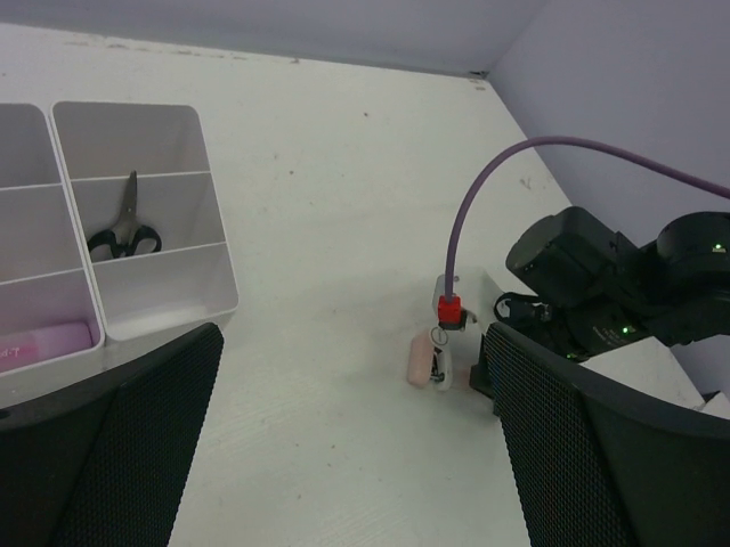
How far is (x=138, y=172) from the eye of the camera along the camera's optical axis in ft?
1.165

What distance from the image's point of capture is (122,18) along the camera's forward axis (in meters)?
0.526

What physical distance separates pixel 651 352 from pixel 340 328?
0.535 metres

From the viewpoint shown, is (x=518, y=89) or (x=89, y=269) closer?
(x=89, y=269)

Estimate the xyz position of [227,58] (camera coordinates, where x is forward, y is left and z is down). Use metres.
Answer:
(0.576, 0.189, -0.286)

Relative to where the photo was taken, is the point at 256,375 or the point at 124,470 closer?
the point at 124,470

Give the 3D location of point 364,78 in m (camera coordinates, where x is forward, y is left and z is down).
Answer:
(0.701, 0.012, -0.315)

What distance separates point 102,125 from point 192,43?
337 mm

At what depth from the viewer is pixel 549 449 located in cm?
9.7

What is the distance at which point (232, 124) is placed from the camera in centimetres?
52.4

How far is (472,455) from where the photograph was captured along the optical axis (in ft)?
1.491

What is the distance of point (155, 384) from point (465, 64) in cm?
93.5

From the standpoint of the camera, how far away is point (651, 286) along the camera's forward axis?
31.6cm

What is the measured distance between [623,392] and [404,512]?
1.176 feet

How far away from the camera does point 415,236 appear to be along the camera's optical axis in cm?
57.7

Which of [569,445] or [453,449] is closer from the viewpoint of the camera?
[569,445]

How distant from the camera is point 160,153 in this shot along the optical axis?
13.83 inches

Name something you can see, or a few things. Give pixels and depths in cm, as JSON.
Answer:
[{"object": "scissors", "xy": [127, 234], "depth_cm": 34.7}, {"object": "tray", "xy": [165, 282], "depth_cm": 34.5}]
